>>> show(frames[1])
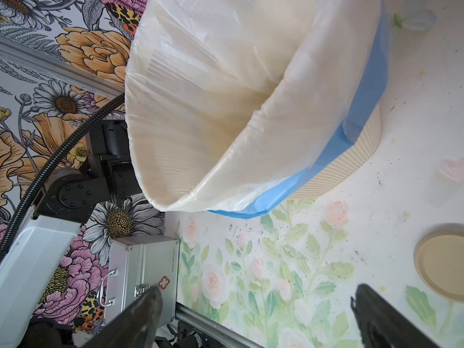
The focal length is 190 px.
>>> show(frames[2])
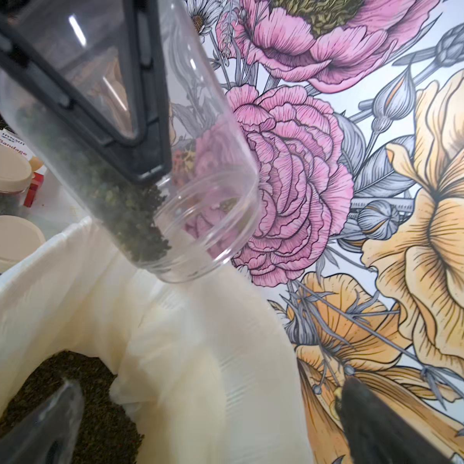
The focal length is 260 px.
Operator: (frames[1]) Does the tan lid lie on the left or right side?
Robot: Right.
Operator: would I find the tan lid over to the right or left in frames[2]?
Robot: Left.
